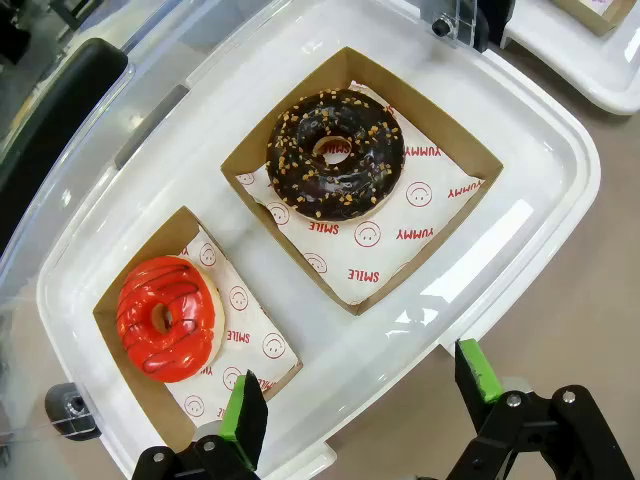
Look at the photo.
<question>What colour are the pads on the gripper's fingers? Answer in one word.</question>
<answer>Green</answer>
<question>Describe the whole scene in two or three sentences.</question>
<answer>Two glazed donuts sit in open cardboard boxes lined with printed paper, inside a white container with a clear lid. One donut has dark icing with small golden bits, and the other has red icing with dark stripes. Black gripper fingers with green pads reach in from the bottom of the view.</answer>
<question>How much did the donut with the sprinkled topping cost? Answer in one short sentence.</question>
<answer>I can't tell its price from the photo.</answer>
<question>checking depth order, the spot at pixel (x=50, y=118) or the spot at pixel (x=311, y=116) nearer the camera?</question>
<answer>The spot at pixel (x=50, y=118)</answer>
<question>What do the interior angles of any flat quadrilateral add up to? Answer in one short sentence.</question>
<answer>They add up to 360 degrees.</answer>
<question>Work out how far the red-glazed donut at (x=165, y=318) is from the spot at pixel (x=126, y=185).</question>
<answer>Approximately 5.5 in</answer>
